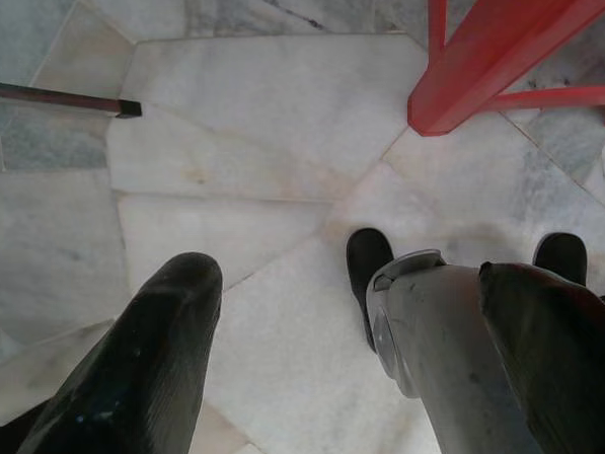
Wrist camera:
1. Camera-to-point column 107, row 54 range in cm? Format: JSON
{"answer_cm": 65.5}
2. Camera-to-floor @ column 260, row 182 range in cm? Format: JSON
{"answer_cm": 64.1}
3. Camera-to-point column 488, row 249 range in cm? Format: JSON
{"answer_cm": 61.9}
